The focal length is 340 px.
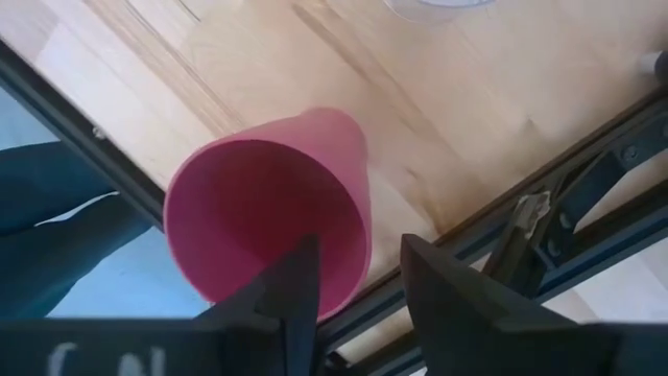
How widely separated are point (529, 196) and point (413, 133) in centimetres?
8.3

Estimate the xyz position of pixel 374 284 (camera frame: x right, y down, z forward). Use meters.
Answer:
(0.035, 0.080, 0.278)

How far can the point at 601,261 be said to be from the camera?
219mm

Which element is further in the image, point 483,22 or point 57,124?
point 57,124

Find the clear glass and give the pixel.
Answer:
[438, 7]

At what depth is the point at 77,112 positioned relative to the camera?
10.56 inches

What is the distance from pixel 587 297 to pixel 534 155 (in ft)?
0.409

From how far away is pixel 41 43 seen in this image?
9.90 inches

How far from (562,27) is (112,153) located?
33.1 cm

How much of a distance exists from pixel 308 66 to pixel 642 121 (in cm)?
20.2

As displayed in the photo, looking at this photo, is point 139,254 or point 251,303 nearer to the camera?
point 251,303

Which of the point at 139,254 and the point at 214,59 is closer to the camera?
the point at 214,59

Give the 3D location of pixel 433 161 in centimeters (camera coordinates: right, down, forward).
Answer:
(7.2, -1.8, 23.9)

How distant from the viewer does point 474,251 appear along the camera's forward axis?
0.233m

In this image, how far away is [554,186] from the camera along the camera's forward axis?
0.202 metres

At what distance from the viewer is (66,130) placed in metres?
0.268

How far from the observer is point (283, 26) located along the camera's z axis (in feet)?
0.728

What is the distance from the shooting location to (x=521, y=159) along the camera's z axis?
0.751 ft
